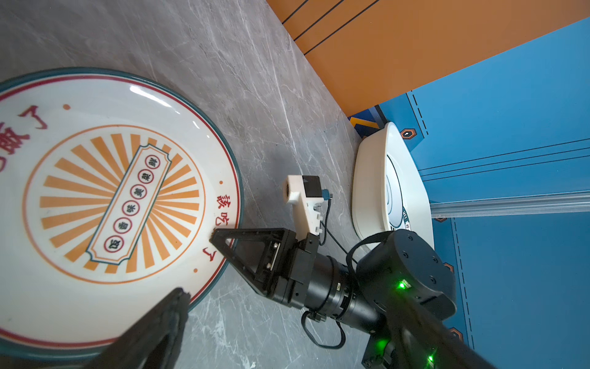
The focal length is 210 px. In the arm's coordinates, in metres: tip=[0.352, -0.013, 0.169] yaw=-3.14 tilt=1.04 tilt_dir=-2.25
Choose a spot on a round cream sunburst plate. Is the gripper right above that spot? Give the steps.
Round cream sunburst plate: pixel (121, 198)
Where the gripper would land: (164, 270)
Gap right in the picture ≈ -0.043 m
Gap up in the picture ≈ 0.059 m
Picture right, in the arm's axes = (cos(yaw), sin(yaw)) = (cos(-3.14), sin(-3.14)) = (-1.000, -0.002)
Picture up, in the arm's axes = (-sin(yaw), cos(yaw)) = (0.002, -1.000)
Move = gap right * picture right + gap up * picture up = -0.043 * (-1.000, -0.002) + 0.059 * (0.002, -1.000) = (0.043, -0.059) m
Goal = tip + move = (0.352, -0.013) + (0.043, -0.059) = (0.395, -0.072) m
Length of the move = sqrt(0.043^2 + (-0.059)^2) = 0.073 m
Lined up (within 0.02 m)? 0.073 >= 0.02, so no
